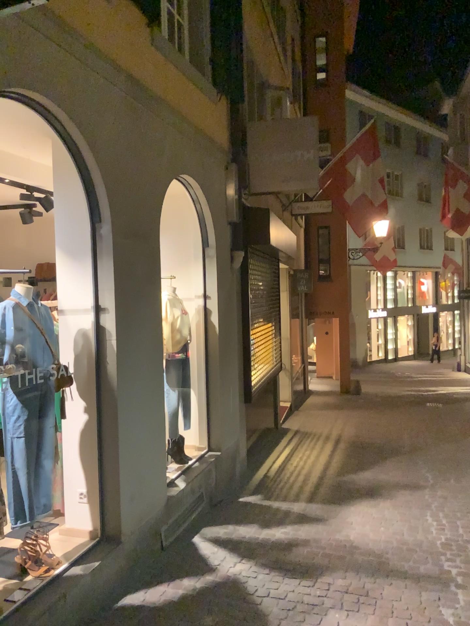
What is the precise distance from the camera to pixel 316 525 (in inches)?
169

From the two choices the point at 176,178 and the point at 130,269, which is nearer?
the point at 130,269

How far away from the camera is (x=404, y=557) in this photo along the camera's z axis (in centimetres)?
375

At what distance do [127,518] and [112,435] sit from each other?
0.54 m

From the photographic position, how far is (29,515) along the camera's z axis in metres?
2.93

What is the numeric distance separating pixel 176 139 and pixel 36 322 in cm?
209

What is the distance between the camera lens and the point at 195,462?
15.6 ft

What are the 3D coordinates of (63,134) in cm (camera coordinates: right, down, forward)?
(-96, -97, 294)

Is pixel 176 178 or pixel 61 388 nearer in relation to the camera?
pixel 61 388

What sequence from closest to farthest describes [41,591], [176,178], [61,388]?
[41,591] → [61,388] → [176,178]

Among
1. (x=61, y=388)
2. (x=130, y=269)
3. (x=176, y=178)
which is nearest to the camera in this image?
(x=61, y=388)

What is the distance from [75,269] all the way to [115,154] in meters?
0.79

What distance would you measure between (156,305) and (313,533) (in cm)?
220

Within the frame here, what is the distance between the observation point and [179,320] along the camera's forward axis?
191 inches

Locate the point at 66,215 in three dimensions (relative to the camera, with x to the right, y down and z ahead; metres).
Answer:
(-1.09, -0.59, 3.37)

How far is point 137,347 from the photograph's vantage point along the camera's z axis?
3510mm

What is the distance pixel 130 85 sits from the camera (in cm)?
352

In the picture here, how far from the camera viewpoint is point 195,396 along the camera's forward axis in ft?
16.4

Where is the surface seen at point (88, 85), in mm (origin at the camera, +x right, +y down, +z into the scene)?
(-853, -1291, 3045)

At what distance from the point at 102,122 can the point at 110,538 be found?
2.62 meters

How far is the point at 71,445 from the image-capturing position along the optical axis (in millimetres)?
3270

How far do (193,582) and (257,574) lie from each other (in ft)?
1.39
